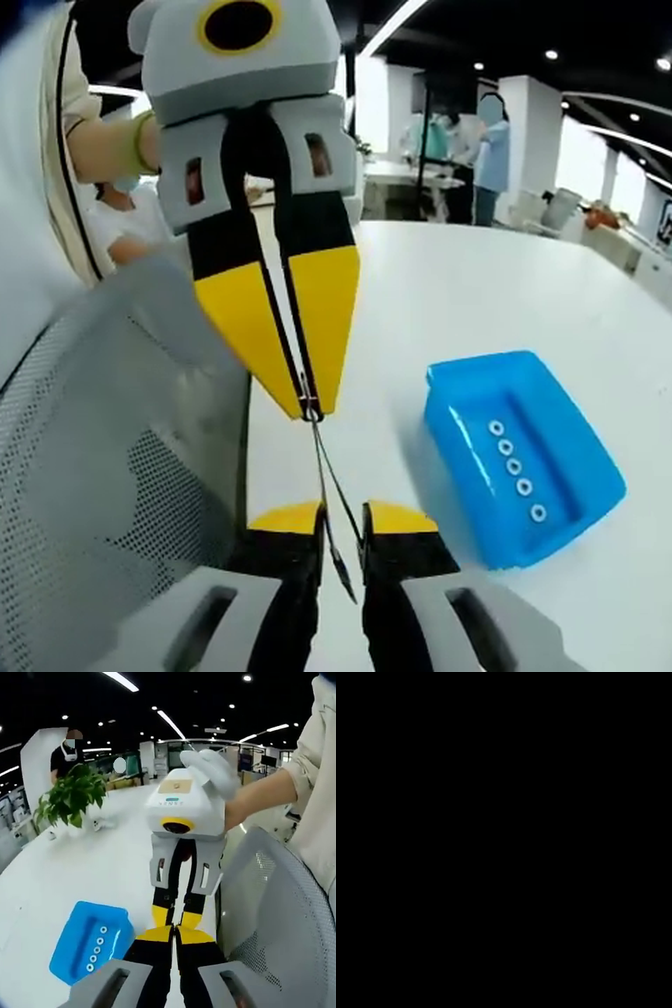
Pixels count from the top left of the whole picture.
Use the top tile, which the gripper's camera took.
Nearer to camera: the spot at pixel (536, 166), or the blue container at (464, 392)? the blue container at (464, 392)
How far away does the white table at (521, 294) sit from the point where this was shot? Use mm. approx. 437 mm
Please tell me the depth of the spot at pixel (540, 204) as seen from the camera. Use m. approx. 2.313 m
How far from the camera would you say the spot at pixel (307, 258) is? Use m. approx. 0.080 m
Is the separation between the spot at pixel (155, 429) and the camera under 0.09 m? nope
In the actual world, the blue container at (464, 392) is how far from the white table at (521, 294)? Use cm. approx. 30.9 cm
